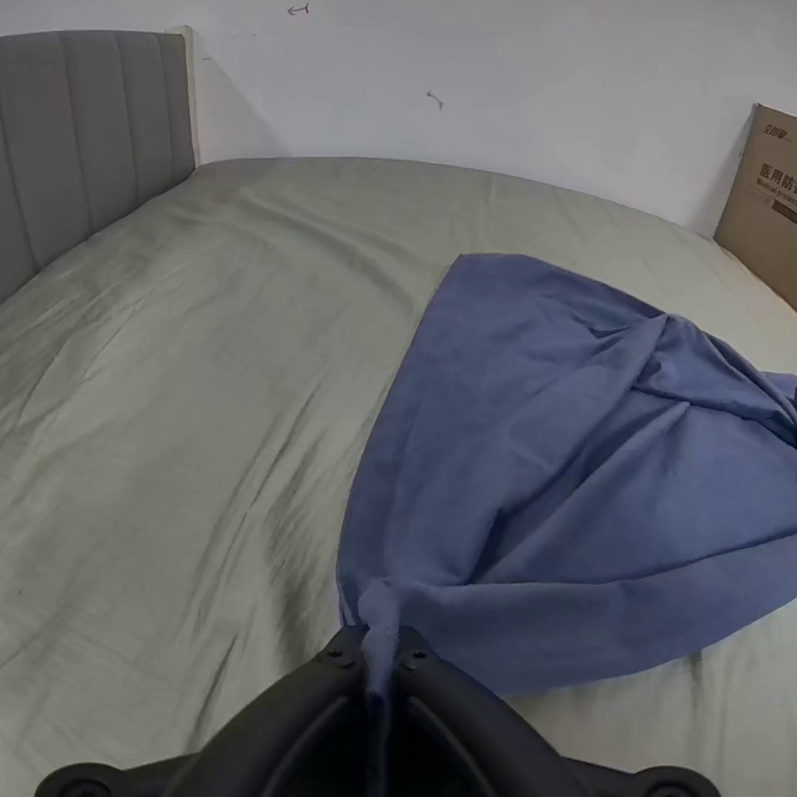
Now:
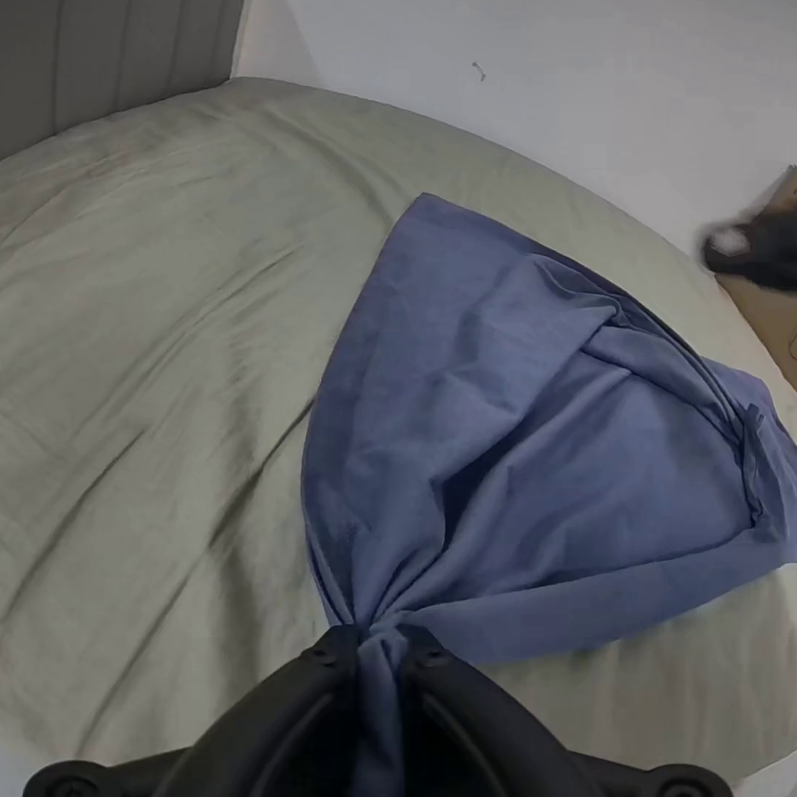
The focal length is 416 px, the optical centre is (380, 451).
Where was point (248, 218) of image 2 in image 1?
[266, 343]
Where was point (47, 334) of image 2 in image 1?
[100, 535]
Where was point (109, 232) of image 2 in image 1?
[127, 392]
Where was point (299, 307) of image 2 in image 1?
[351, 445]
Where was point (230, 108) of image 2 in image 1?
[207, 205]
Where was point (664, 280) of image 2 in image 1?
[676, 269]
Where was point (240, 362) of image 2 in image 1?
[313, 531]
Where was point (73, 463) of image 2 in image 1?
[179, 683]
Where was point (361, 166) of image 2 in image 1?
[357, 242]
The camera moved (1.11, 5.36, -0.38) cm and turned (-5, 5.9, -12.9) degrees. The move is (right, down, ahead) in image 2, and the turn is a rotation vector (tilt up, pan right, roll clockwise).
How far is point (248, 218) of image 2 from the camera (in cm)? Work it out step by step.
Same point in image 1: (266, 343)
Lens distortion: too large to triangulate
Estimated depth: about 27.2 cm
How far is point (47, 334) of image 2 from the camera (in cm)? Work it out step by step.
Same point in image 1: (100, 535)
Lens distortion: too large to triangulate
Estimated depth: about 16.5 cm
